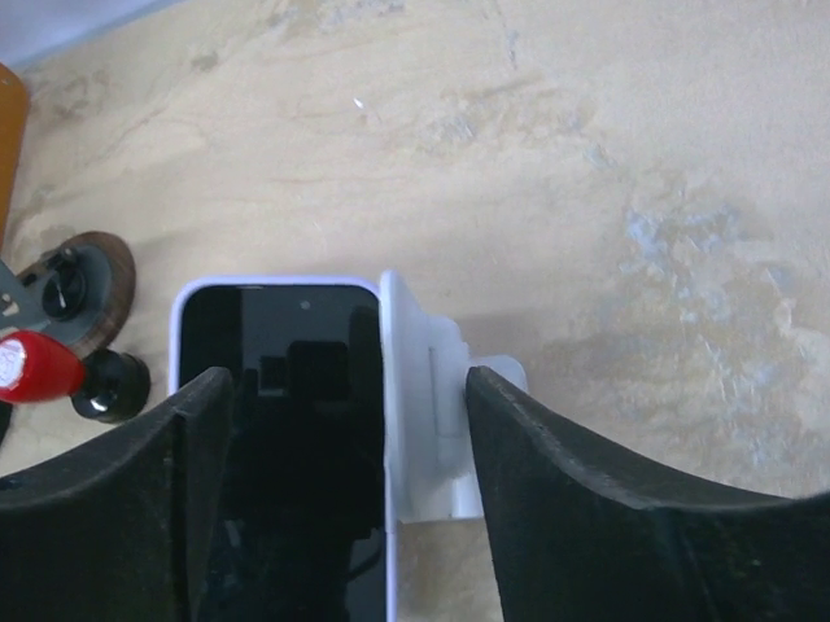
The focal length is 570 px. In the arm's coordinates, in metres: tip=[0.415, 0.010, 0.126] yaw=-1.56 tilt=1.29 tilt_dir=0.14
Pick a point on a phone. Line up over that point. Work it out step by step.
Phone: pixel (236, 324)
Spot straight below the gripper: (458, 441)
Offset right in the picture ≈ -0.047 m
Offset up in the picture ≈ 0.027 m
Picture right, in the arm's axes = (cos(yaw), sin(yaw)) = (cos(-1.56), sin(-1.56)) = (0.011, -1.000)
Picture up, in the arm's axes = (-sin(yaw), cos(yaw)) = (1.000, 0.011)
Move = offset right · picture right + offset up · picture up = -0.047 · (0.011, -1.000) + 0.027 · (1.000, 0.011) = (0.026, 0.047) m
Goal = tip + move = (0.415, 0.010) + (0.026, 0.047) = (0.441, 0.057) m
Distance to move = √(0.026² + 0.047²) = 0.054 m
Lined up already (within 0.02 m)? 0.054 ≥ 0.02, so no
